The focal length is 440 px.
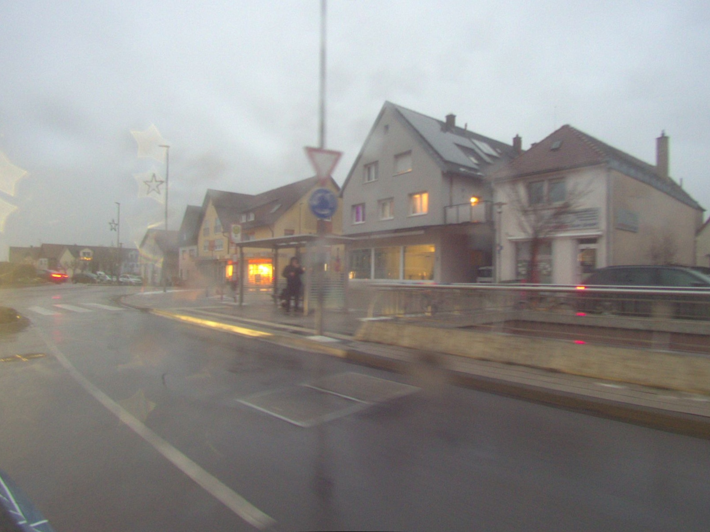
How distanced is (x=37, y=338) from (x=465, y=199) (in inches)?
902

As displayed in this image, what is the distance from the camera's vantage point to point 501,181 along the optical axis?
2345 cm

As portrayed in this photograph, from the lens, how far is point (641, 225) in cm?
2201

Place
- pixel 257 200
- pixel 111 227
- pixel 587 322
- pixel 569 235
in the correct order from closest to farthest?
pixel 587 322
pixel 569 235
pixel 111 227
pixel 257 200

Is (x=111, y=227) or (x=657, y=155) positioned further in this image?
(x=111, y=227)

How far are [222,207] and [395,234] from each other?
36.5m

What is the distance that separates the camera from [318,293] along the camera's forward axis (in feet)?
45.7

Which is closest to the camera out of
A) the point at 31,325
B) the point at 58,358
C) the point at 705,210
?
the point at 58,358

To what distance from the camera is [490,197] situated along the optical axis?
95.0ft

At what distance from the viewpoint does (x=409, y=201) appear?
28271 millimetres

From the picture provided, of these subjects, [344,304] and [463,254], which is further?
[463,254]

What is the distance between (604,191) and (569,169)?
6.05 ft

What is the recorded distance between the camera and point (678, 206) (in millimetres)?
26725

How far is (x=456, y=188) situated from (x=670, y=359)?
61.2ft

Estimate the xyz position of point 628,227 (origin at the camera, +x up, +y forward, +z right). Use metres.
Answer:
(1.76, 20.93, 12.88)

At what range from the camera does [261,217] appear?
49.5 m

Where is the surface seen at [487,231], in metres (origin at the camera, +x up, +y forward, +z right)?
(1.85, 24.15, 7.21)

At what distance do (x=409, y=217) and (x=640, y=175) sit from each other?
40.5ft

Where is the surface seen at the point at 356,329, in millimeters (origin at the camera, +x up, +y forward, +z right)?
(-1309, 9394, 26)

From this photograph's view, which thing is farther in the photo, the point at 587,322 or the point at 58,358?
the point at 587,322

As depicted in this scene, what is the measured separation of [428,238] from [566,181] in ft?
27.1

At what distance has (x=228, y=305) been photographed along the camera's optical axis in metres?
17.1

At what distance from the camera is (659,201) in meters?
23.8
